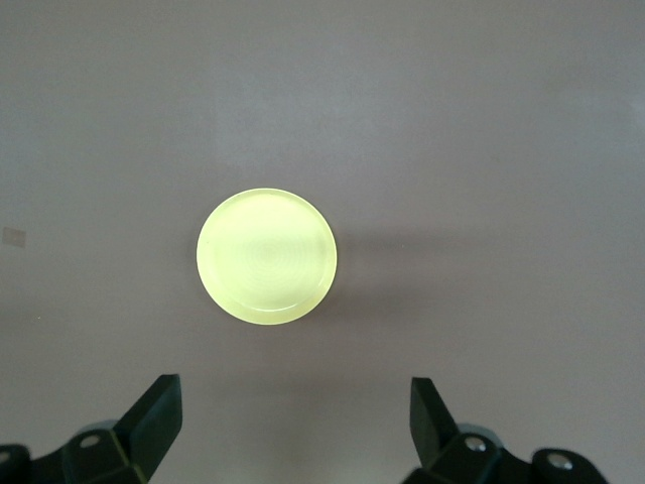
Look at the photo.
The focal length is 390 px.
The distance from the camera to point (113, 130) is 50.5 centimeters.
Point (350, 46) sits 49.3 centimeters from the camera.
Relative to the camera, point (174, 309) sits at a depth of 54.5 centimeters.
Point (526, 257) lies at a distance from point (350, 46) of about 37.0 centimeters.
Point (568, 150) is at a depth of 51.9 centimeters.
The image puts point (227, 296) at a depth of 53.9 centimeters.
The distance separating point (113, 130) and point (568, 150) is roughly 60.4 centimeters.
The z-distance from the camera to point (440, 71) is 50.0 centimeters.
